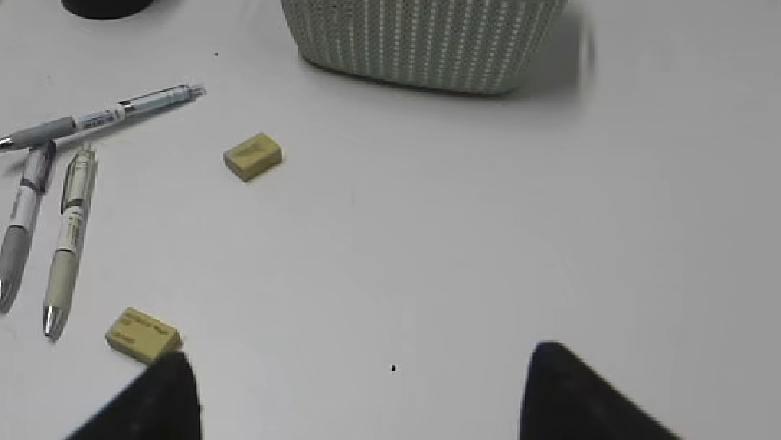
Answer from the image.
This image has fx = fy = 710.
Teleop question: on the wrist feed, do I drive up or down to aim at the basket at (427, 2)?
up
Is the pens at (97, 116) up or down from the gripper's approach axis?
down
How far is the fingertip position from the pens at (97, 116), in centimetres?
40.3
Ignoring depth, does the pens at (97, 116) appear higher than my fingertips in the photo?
Yes
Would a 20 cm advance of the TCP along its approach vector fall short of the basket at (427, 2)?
Yes
